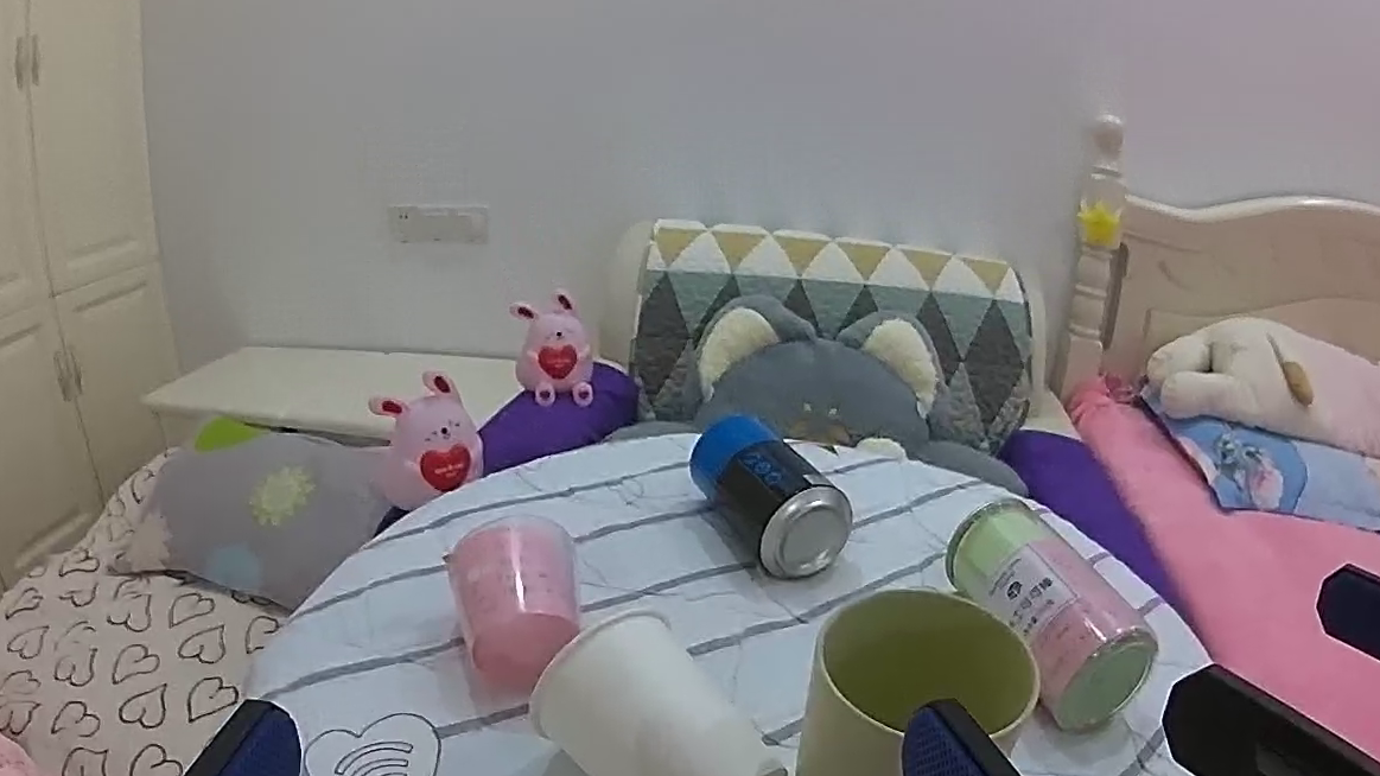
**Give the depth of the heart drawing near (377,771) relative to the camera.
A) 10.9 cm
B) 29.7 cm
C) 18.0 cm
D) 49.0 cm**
B

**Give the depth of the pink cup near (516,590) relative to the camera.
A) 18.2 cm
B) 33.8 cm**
B

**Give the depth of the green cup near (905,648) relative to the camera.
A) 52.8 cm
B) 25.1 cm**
B

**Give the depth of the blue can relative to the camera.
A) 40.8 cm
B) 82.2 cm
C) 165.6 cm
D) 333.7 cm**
A

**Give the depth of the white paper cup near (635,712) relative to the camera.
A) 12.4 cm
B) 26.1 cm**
B

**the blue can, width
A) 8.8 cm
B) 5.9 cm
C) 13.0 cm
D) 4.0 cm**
B

